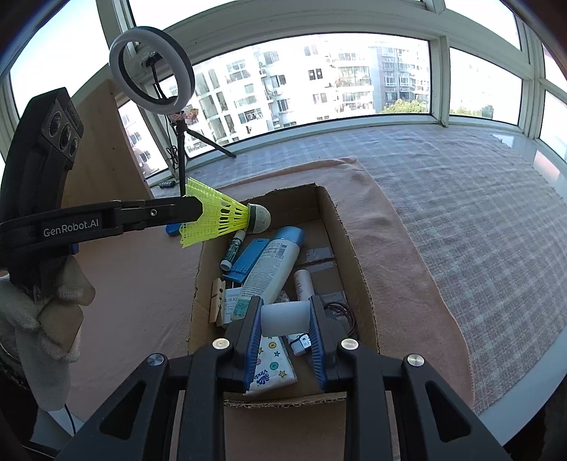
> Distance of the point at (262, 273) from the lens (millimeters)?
243
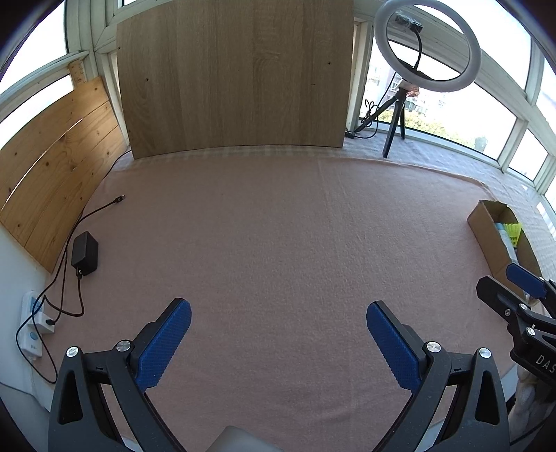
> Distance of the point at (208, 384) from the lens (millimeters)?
191
